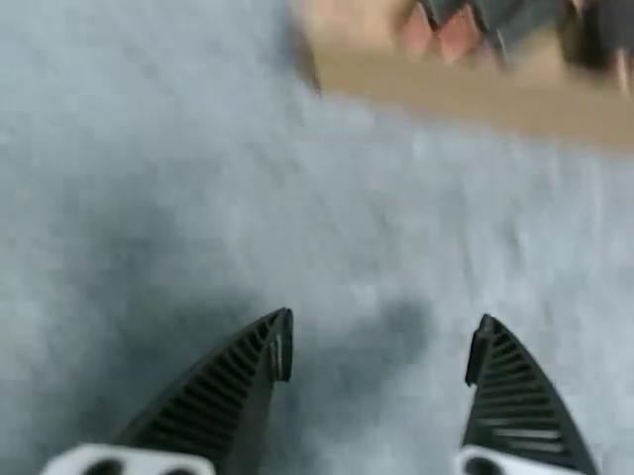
Input: Can you tell if the spot at pixel (200,161) is more than 400 millimetres away from the camera?
Output: no
Input: How much distance separates the camera from the spot at pixel (46,349)? No need to be exact. Write numbers in words.
Output: one hundred fifty-five millimetres
Input: Q: distance between the spot at pixel (200,161) and the spot at pixel (194,223)? No need to be exact. Write numbers in words.
Output: twenty-six millimetres
Input: If I'm looking through this camera, how far away is the spot at pixel (194,223)? No need to be exact. Write numbers in words.
Output: one hundred sixty-five millimetres
